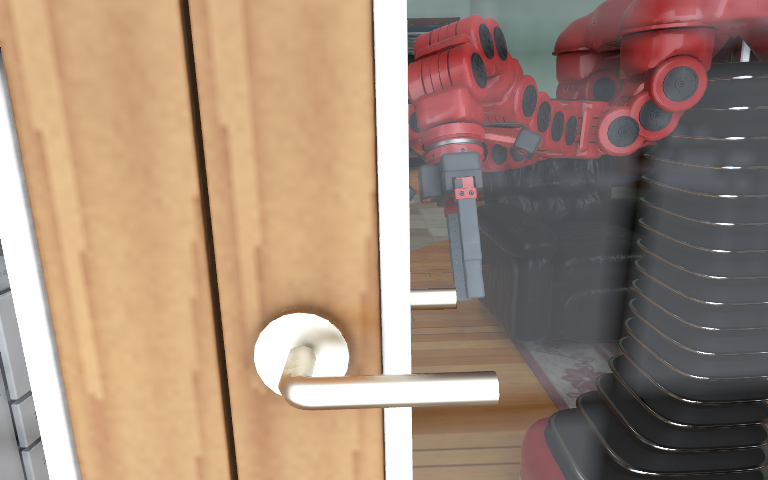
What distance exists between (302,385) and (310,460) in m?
0.102

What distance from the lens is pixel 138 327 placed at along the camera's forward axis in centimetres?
32.7

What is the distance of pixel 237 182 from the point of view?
30.7cm

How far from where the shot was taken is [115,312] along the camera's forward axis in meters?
0.324

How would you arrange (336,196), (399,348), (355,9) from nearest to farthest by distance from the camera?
(355,9)
(336,196)
(399,348)

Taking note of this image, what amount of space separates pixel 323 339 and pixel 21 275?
0.182 metres

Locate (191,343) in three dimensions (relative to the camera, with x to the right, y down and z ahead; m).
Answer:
(-0.120, 0.065, 0.331)

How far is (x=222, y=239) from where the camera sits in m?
0.315

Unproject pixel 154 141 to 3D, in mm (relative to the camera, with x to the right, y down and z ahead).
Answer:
(-130, -56, 300)

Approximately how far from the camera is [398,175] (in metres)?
0.304

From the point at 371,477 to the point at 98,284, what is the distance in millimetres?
215

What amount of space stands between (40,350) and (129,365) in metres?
0.053

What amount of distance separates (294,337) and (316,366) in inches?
0.92

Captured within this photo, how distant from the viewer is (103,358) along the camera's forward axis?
33.1 centimetres

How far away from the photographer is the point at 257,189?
0.308m

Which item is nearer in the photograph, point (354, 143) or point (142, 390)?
point (354, 143)

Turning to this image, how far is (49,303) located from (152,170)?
0.108 m

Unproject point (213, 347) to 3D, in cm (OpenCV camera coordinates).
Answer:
(-10.7, 6.8, 33.2)

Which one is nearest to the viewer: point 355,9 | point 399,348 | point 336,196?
point 355,9

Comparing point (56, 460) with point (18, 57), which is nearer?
point (18, 57)

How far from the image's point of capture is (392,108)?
29.5 cm

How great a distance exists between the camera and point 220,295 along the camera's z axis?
1.063ft
